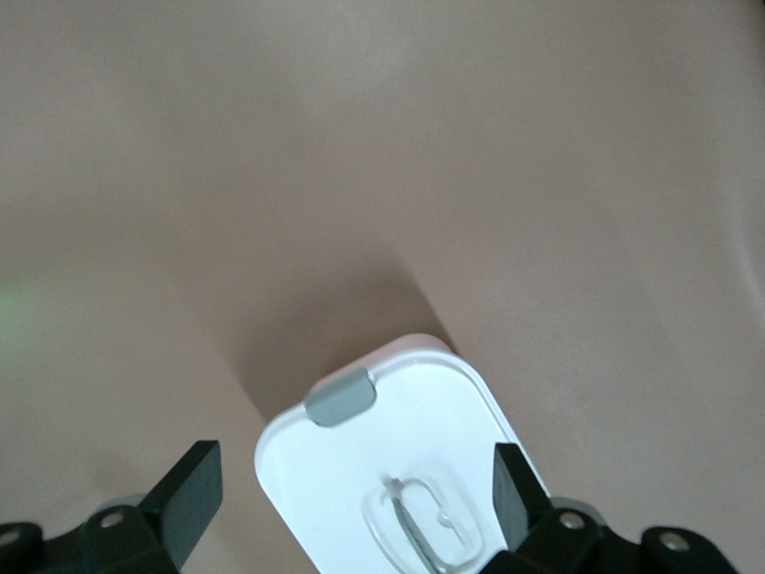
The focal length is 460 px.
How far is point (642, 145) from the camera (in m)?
0.508
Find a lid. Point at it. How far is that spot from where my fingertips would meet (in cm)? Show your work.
Where the fingertips would meet: at (357, 467), depth ≈ 16.4 cm
Lid: at (375, 471), depth ≈ 43.2 cm
Forward = object depth − fingertip depth = 43.2 − 16.4 = 26.8 cm
Right of the fingertips ≈ 0.1 cm
Down from the fingertips ≈ 10.5 cm
Total distance = √(forward² + right² + down²) = √(26.8² + 0.1² + 10.5²) = 28.8 cm
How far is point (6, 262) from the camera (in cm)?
55.8
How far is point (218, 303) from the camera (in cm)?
56.2
